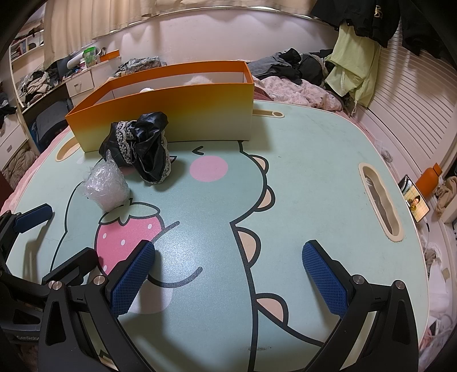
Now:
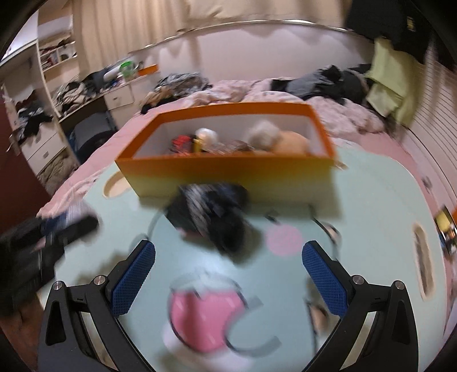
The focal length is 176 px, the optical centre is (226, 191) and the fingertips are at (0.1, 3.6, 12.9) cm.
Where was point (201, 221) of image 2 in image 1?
[125, 148]
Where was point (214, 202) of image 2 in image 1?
[136, 127]
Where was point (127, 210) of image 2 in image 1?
[73, 165]
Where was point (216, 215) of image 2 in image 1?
[138, 140]
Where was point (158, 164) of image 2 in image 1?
[98, 112]
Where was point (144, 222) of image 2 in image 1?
[86, 171]
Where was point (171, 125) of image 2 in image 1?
[118, 90]
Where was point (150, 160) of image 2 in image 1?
[91, 108]
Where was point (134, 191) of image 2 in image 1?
[81, 148]
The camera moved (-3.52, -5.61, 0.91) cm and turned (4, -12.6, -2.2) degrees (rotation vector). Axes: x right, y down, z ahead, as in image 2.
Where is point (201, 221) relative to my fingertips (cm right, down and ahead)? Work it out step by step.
Same point in image 1: (125, 148)
Lens distortion: too large to triangulate
Depth ≈ 14.0 cm
Right of the camera = (x - centre x) · depth / focal length = (201 - 226) · 14.0 / 176 = -2.0 cm
Down from the camera = (y - centre y) · depth / focal length = (221 - 191) · 14.0 / 176 = 2.4 cm
From the fingertips = (right, down, depth) - fingertips = (-2.0, 2.4, 14.0) - (0.1, 3.6, 12.9) = (-2.1, -1.2, 1.1) cm
Between the fingers? maybe
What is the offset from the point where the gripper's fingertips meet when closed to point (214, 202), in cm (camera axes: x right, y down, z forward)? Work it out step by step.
Same point in image 1: (136, 127)
Lens distortion: too large to triangulate
Depth ≈ 14.1 cm
Right of the camera = (x - centre x) · depth / focal length = (214 - 226) · 14.1 / 176 = -1.0 cm
Down from the camera = (y - centre y) · depth / focal length = (202 - 191) · 14.1 / 176 = 0.9 cm
From the fingertips = (right, down, depth) - fingertips = (-1.0, 0.9, 14.1) - (0.1, 3.6, 12.9) = (-1.1, -2.7, 1.2) cm
Between the fingers? no
